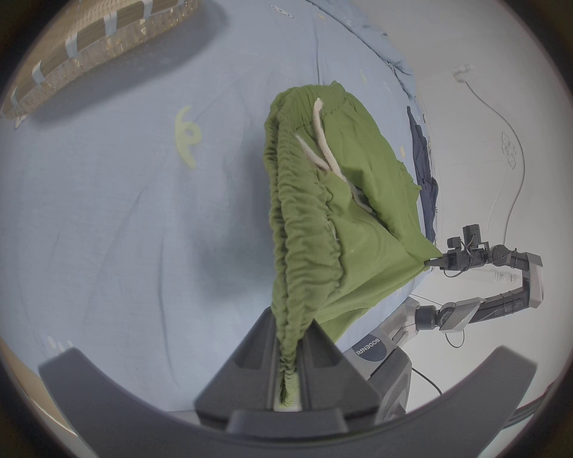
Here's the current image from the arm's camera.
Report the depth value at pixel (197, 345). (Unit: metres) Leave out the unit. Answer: 0.103
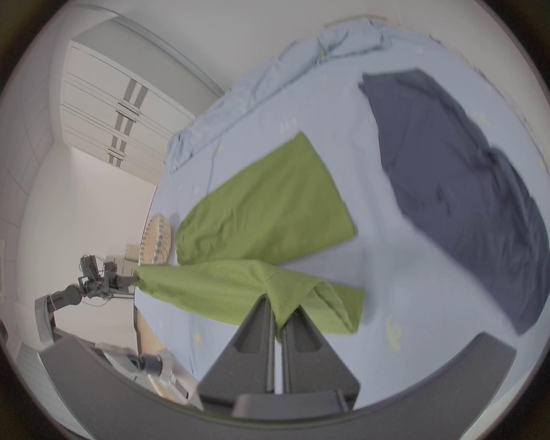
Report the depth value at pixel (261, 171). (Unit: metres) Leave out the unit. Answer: 0.336
